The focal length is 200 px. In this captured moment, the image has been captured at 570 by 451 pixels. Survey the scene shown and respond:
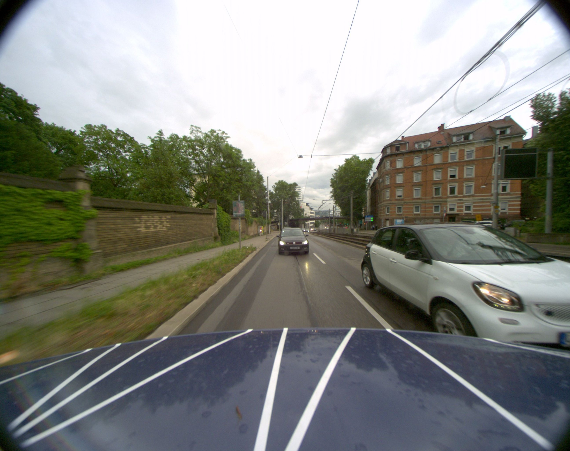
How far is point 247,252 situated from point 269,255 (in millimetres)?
1338

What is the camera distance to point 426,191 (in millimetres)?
41703

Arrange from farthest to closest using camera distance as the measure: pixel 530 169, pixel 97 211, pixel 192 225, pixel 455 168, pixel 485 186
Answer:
pixel 455 168
pixel 485 186
pixel 530 169
pixel 192 225
pixel 97 211

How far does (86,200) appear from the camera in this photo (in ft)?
18.3

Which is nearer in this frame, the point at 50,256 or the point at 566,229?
the point at 50,256

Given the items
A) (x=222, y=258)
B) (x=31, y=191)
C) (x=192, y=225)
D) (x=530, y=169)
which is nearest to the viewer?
(x=31, y=191)

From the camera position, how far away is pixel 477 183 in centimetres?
3778

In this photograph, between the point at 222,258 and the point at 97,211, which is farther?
the point at 222,258

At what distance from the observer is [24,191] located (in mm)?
4368

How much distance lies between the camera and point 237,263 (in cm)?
805

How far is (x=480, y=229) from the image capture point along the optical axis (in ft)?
112

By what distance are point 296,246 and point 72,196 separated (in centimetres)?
890

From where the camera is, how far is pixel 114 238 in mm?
6568

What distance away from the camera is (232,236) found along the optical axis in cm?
1772

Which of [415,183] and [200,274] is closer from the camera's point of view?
[200,274]

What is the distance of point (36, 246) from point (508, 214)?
183 ft

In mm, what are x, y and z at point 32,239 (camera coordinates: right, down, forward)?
(-5660, 270, 4472)

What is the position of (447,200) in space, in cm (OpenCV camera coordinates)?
(3217, -551, 3987)

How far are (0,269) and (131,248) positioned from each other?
317 cm

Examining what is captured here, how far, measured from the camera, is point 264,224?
32055 mm

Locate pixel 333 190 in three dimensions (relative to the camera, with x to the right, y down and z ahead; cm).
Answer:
(1544, -1203, 6457)

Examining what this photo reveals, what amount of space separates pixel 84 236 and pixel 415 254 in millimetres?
8126

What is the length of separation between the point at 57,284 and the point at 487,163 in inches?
2178
